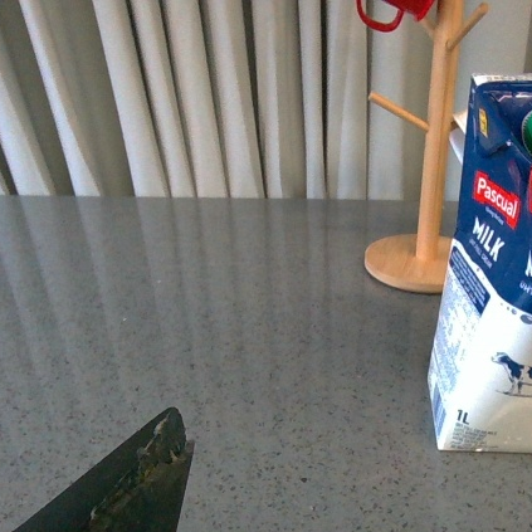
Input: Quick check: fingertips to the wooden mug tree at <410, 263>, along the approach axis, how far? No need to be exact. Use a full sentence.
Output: Along the tool axis, the wooden mug tree at <410, 263> sits beyond the tool tip by 39 cm.
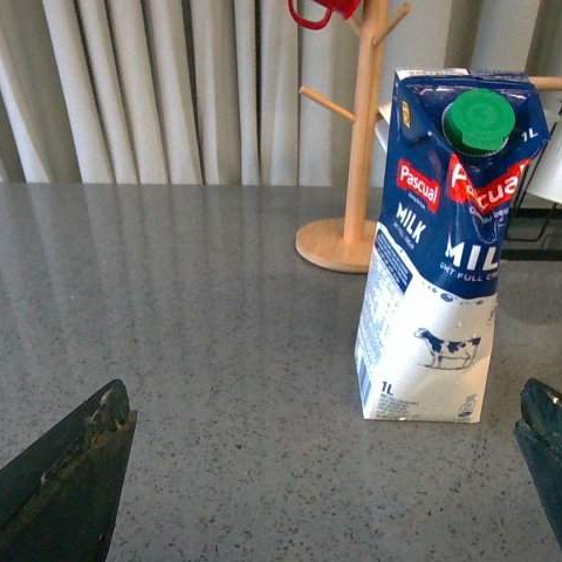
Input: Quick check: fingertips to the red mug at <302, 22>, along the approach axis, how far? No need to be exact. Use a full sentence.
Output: Along the tool axis, the red mug at <302, 22> sits beyond the tool tip by 41 cm.
